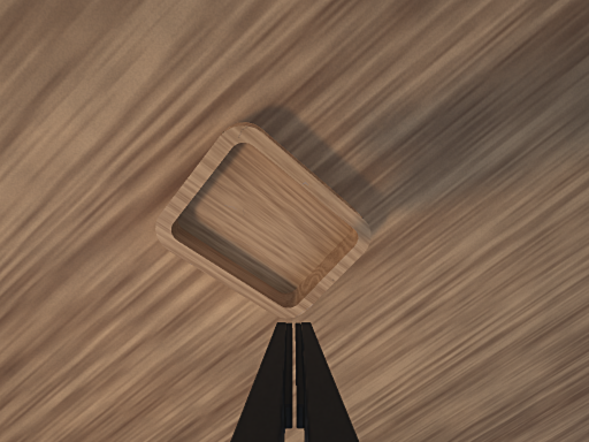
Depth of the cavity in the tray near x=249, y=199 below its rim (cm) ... 1.3 cm
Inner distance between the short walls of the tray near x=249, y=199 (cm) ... 7.2 cm
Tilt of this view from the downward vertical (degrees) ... 23°
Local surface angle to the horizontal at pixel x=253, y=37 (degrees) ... 0°
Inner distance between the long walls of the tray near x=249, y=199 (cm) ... 5.4 cm
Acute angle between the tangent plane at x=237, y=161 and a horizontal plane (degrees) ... 0°
